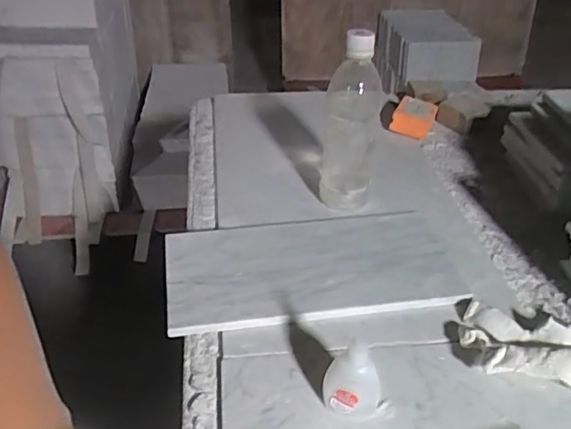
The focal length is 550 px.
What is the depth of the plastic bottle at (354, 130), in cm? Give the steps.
Edge pixels: (362, 27), (342, 211)
Actual size ≈ 21.3 cm
Size in pixels = sqrt((362 - 342)^2 + (211 - 27)^2) = 185 px
Distance = focal length * actual size / size in pixels = 550 * 21.3 / 185 = 63.3 cm
